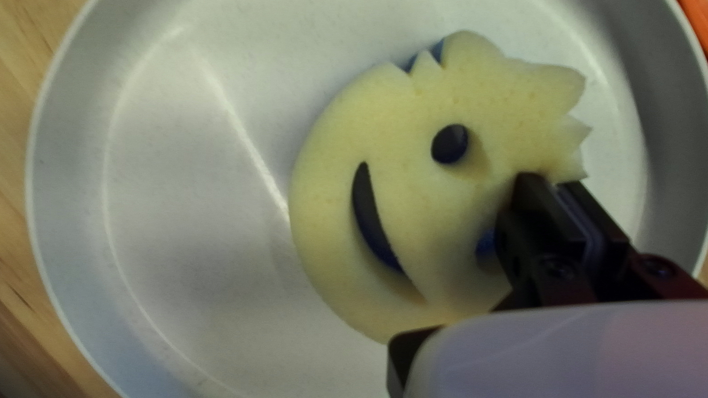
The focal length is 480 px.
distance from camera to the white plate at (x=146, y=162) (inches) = 7
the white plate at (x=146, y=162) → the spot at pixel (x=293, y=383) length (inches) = 5
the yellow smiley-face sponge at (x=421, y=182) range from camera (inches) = 6
